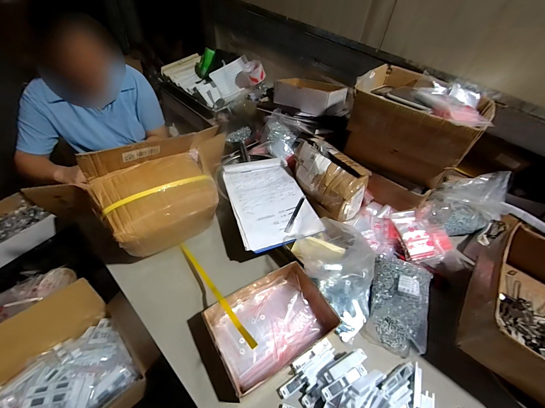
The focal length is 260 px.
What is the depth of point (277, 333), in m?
0.545
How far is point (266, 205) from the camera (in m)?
0.745
